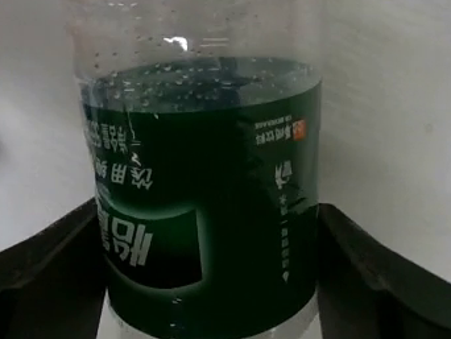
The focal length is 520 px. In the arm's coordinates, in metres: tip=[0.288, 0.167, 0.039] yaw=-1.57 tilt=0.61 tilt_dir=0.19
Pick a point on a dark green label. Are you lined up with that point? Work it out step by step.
Dark green label: pixel (195, 218)
Spot straight below the gripper: (213, 217)
Offset right in the picture ≈ 0.003 m
Offset up in the picture ≈ 0.015 m
Picture right, in the arm's axes = (cos(yaw), sin(yaw)) = (cos(-1.57), sin(-1.57)) = (0.001, -1.000)
Picture up, in the arm's axes = (-sin(yaw), cos(yaw)) = (1.000, 0.001)
Move = offset right × picture right + offset up × picture up = 0.003 × (0.001, -1.000) + 0.015 × (1.000, 0.001) = (0.015, -0.003) m
Target = tip + move = (0.288, 0.167) + (0.015, -0.003) = (0.303, 0.164) m
Distance to move = √(0.015² + (-0.003)²) = 0.015 m
Lined up (within 0.02 m)? 0.015 < 0.02, so yes
